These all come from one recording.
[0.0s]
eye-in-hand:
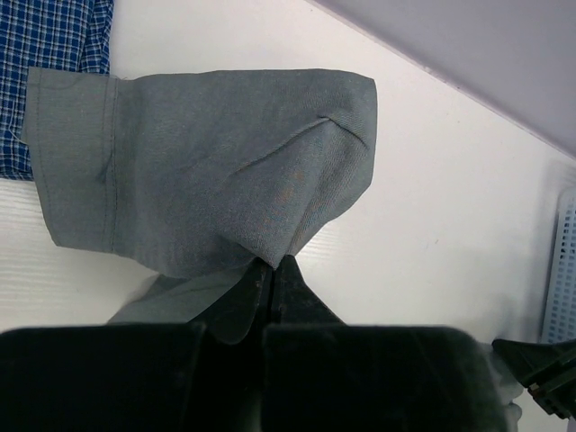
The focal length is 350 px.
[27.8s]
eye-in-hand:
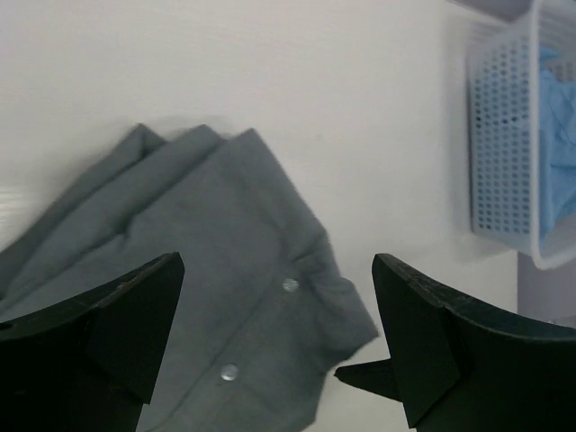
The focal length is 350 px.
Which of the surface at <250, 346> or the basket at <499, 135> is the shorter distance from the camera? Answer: Closer: the surface at <250, 346>
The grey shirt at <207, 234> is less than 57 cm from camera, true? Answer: yes
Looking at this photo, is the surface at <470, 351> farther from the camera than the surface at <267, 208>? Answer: no
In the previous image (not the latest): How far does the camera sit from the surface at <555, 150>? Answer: Close to 57.1 cm.
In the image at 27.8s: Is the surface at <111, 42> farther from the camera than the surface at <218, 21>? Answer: no
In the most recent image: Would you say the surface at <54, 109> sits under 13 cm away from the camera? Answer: no
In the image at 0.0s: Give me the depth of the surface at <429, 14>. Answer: Depth: 32.4 cm.
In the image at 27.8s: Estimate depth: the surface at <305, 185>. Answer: 36.3 cm.
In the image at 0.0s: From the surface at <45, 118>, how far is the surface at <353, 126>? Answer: They're about 18.0 cm apart.
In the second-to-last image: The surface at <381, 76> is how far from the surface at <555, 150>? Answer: It's about 39.2 cm.
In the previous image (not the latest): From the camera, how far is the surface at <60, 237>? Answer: The camera is 22.2 cm from the surface at <60, 237>.
